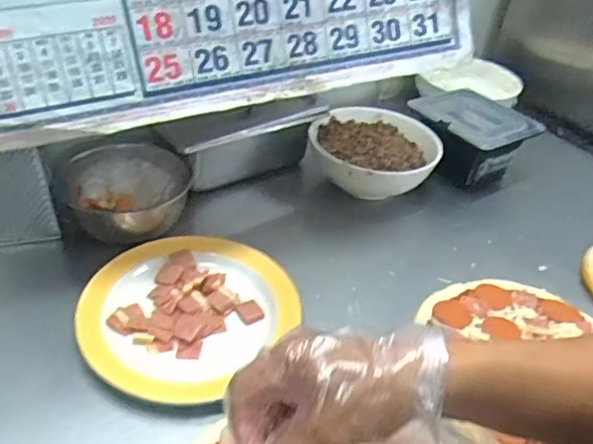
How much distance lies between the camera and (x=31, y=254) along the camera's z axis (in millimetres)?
754

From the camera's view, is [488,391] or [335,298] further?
[335,298]

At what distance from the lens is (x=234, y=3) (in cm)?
58.2

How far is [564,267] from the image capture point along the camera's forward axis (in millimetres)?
823

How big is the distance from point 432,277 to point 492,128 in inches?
12.01

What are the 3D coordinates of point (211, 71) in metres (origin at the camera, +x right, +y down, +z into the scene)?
(-0.088, -0.155, 0.594)

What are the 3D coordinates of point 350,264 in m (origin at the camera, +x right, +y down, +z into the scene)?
(0.070, 0.056, 0.751)

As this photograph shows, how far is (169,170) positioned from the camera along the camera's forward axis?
79.8 cm

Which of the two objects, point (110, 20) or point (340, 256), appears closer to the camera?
point (110, 20)

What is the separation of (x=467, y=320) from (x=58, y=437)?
0.457 metres

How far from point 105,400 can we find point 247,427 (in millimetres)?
280

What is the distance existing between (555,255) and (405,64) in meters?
0.385

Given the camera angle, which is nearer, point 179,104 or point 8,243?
point 179,104

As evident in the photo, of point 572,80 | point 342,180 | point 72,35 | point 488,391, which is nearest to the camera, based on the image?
point 488,391

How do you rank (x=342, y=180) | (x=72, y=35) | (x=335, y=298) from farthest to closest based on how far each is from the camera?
(x=342, y=180)
(x=335, y=298)
(x=72, y=35)

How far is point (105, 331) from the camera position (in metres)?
0.615

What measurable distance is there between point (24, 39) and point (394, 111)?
601 mm

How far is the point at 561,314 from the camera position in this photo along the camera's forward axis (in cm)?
71.0

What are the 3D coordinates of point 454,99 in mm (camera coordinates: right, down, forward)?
(278, -214, 1010)

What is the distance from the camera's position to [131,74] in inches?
22.29

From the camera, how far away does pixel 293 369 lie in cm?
34.6

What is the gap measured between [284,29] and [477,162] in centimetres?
43.9

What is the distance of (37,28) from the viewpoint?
526 millimetres
